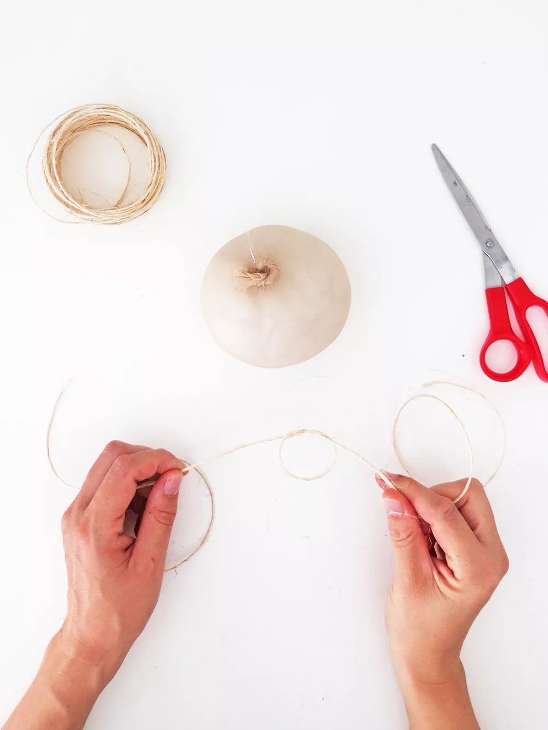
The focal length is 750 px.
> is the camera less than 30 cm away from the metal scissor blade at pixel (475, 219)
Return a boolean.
false
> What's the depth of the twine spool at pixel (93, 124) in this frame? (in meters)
0.582 m.
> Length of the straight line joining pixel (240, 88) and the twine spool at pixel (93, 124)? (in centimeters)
I get 11.7 cm.
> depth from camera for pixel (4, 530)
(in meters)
That's 0.577 m.
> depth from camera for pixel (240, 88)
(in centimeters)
Roughly 58.9 cm.
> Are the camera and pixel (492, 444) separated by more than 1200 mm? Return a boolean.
false
